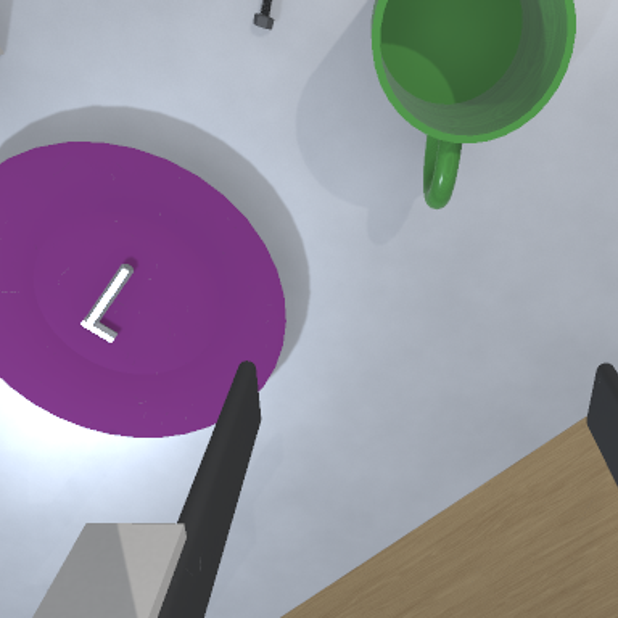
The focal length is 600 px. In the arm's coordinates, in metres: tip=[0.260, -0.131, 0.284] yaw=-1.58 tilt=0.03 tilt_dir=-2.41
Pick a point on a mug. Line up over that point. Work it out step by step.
Mug: pixel (469, 71)
Spot straight below the gripper: (392, 160)
Error right in the picture ≈ 0.036 m
Error up in the picture ≈ 0.042 m
Picture right, in the arm's axes = (cos(yaw), sin(yaw)) = (cos(-1.58), sin(-1.58)) = (-0.009, -1.000)
Picture up, in the arm's axes = (-sin(yaw), cos(yaw)) = (1.000, -0.009)
Move = error right × picture right + error up × picture up = 0.036 × (-0.009, -1.000) + 0.042 × (1.000, -0.009) = (0.042, -0.036) m
New position = tip + move = (0.260, -0.131) + (0.042, -0.036) = (0.302, -0.167) m
Distance to move = √(0.042² + (-0.036)²) = 0.055 m
Lined up before moving (within 0.02 m)? 0.055 ≥ 0.02, so no
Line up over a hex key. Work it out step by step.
Hex key: pixel (105, 303)
Spot straight below the gripper: (392, 160)
Error right in the picture ≈ -0.160 m
Error up in the picture ≈ -0.077 m
Picture right, in the arm's axes = (cos(yaw), sin(yaw)) = (cos(-1.58), sin(-1.58)) = (-0.009, -1.000)
Picture up, in the arm's axes = (-sin(yaw), cos(yaw)) = (1.000, -0.009)
Move = error right × picture right + error up × picture up = -0.160 × (-0.009, -1.000) + (-0.077) × (1.000, -0.009) = (-0.076, 0.161) m
New position = tip + move = (0.260, -0.131) + (-0.076, 0.161) = (0.184, 0.030) m
Distance to move = √((-0.076)² + 0.161²) = 0.178 m
Lined up before moving (within 0.02 m)? 0.178 ≥ 0.02, so no
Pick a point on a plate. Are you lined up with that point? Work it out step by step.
Plate: pixel (161, 314)
Spot straight below the gripper: (392, 160)
Error right in the picture ≈ -0.132 m
Error up in the picture ≈ -0.088 m
Picture right, in the arm's axes = (cos(yaw), sin(yaw)) = (cos(-1.58), sin(-1.58)) = (-0.009, -1.000)
Picture up, in the arm's axes = (-sin(yaw), cos(yaw)) = (1.000, -0.009)
Move = error right × picture right + error up × picture up = -0.132 × (-0.009, -1.000) + (-0.088) × (1.000, -0.009) = (-0.087, 0.133) m
New position = tip + move = (0.260, -0.131) + (-0.087, 0.133) = (0.173, 0.002) m
Distance to move = √((-0.087)² + 0.133²) = 0.159 m
Lined up (within 0.02 m)? 0.159 ≥ 0.02, so no
